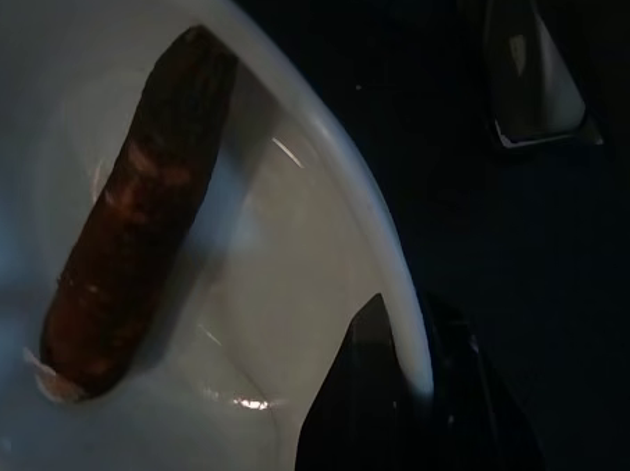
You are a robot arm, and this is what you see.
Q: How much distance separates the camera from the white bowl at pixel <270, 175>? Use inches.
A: roughly 4.7 inches
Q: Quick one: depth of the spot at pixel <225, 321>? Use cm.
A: roughly 14.4 centimetres
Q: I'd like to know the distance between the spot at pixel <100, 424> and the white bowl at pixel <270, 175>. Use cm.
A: roughly 9.0 centimetres
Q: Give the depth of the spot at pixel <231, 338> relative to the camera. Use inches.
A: roughly 5.7 inches
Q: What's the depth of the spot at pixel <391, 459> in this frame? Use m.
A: roughly 0.063 metres
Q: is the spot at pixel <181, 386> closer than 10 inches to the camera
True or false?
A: true
